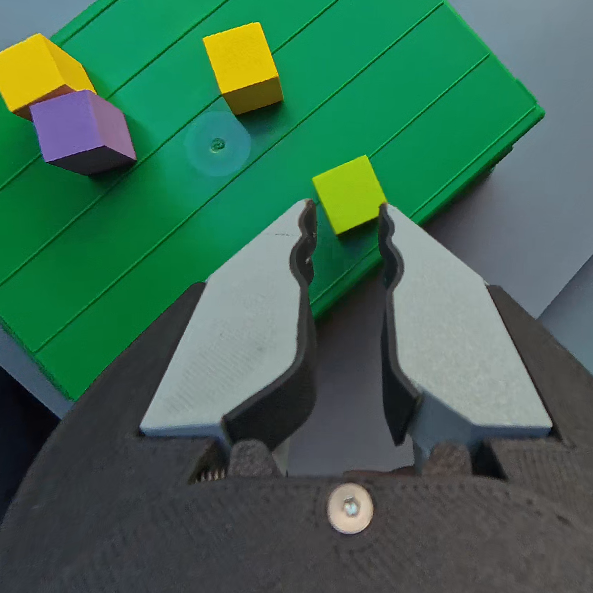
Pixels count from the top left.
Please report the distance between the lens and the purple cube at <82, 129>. 16.2 cm
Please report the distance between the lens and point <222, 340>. 8.4 cm
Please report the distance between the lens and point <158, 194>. 18.8 cm
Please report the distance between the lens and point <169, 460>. 6.6 cm
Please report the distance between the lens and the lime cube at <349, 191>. 15.7 cm
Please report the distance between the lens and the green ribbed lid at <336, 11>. 16.8 cm
